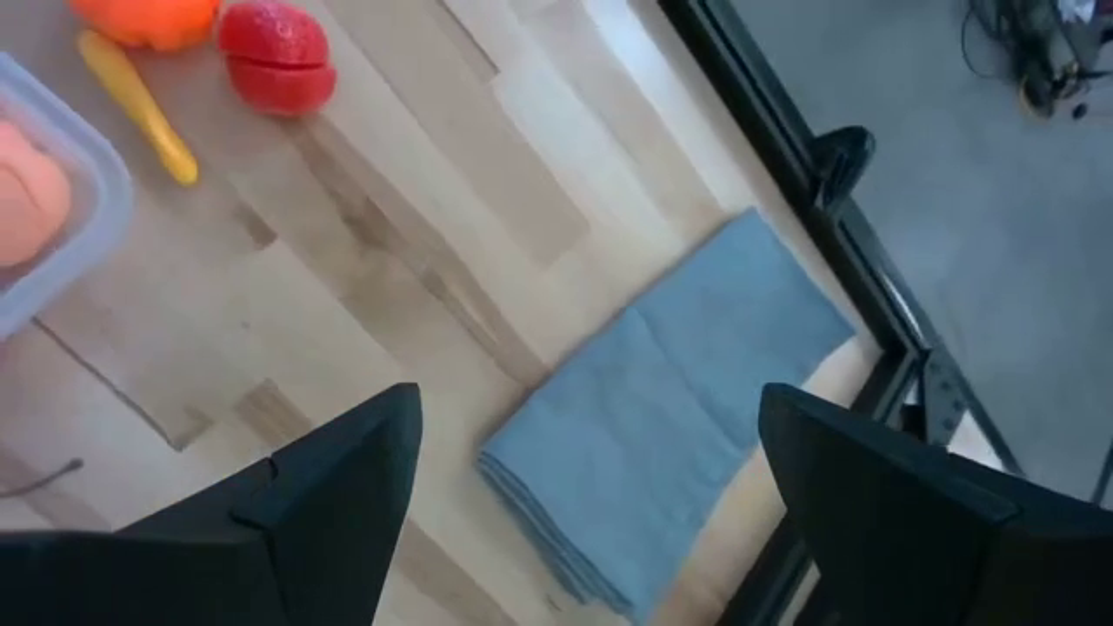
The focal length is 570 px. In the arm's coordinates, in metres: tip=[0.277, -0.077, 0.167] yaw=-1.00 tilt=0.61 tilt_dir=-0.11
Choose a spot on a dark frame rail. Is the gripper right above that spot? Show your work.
Dark frame rail: at (913, 372)
Going straight down, the gripper lands at: (424, 384)
Error right in the image ≈ 0.356 m
Error up in the image ≈ 0.006 m
Image right, in the arm's axes = (cos(yaw), sin(yaw)) = (cos(-1.00), sin(-1.00)) = (0.540, -0.841)
Image up, in the arm's axes = (-sin(yaw), cos(yaw)) = (0.841, 0.540)
Move = error right * image right + error up * image up = 0.356 * (0.540, -0.841) + 0.006 * (0.841, 0.540) = (0.197, -0.296) m
Goal = tip + move = (0.277, -0.077) + (0.197, -0.296) = (0.474, -0.373) m
Length of the move = sqrt(0.197^2 + (-0.296)^2) = 0.356 m
Lined up (within 0.02 m)? 0.356 >= 0.02, so no
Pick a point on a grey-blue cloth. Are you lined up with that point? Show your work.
Grey-blue cloth: at (619, 451)
Going straight down, the gripper lands at: (424, 384)
Error right in the image ≈ 0.106 m
Error up in the image ≈ -0.036 m
Image right, in the arm's axes = (cos(yaw), sin(yaw)) = (cos(-1.00), sin(-1.00)) = (0.540, -0.841)
Image up, in the arm's axes = (-sin(yaw), cos(yaw)) = (0.841, 0.540)
Move = error right * image right + error up * image up = 0.106 * (0.540, -0.841) + (-0.036) * (0.841, 0.540) = (0.027, -0.109) m
Goal = tip + move = (0.277, -0.077) + (0.027, -0.109) = (0.304, -0.186) m
Length of the move = sqrt(0.027^2 + (-0.109)^2) = 0.112 m
Lined up (within 0.02 m)? 0.112 >= 0.02, so no
